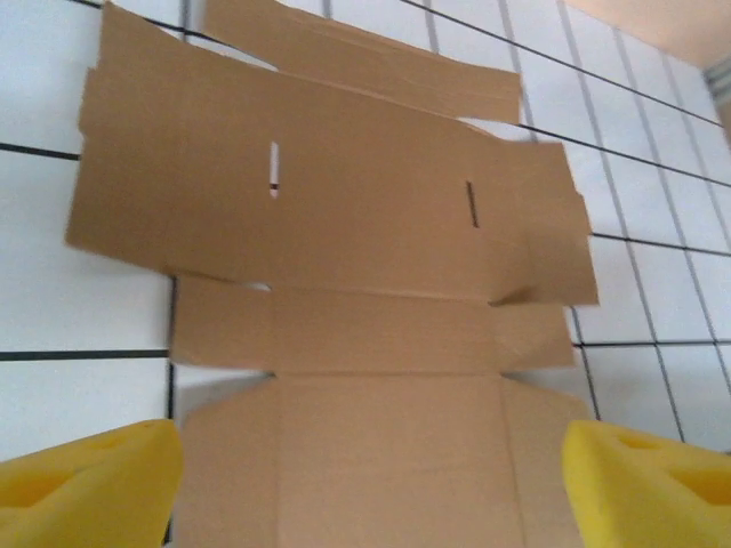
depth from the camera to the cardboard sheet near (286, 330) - 25.0 cm
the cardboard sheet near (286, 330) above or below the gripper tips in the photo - above
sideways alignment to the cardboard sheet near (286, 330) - 4.5 cm left
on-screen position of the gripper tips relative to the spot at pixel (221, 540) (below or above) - above
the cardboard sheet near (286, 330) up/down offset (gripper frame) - 6.5 cm down
